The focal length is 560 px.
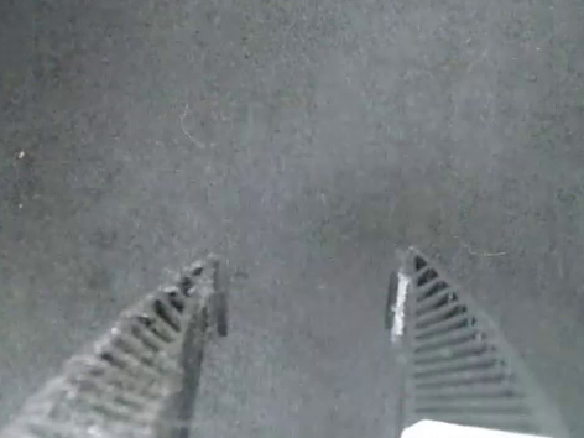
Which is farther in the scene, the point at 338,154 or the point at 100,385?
the point at 338,154

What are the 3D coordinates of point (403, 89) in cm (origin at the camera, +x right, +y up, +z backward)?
(3.5, 4.1, -17.8)

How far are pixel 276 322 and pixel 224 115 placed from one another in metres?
0.066

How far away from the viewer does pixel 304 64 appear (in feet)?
0.575

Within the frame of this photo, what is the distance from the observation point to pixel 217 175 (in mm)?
172

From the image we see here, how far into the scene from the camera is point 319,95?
6.90 inches

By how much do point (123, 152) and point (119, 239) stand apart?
2.7 cm

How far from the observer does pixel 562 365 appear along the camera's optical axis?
0.590 ft

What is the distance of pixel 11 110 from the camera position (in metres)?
0.168

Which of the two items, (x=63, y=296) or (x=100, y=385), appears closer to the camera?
(x=100, y=385)

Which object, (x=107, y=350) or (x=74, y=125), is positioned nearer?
(x=107, y=350)

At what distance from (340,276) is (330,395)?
0.036 meters

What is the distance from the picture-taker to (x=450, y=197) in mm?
178

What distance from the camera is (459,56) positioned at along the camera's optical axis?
17.9cm

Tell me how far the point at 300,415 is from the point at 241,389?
0.76 inches

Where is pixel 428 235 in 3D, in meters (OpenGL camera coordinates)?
(0.043, -0.005, -0.177)

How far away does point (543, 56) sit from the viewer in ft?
0.594

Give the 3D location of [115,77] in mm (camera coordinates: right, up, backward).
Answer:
(-54, 44, -170)

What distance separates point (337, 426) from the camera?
6.84 inches

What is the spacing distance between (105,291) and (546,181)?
0.141 metres

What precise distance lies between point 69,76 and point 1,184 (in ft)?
0.128
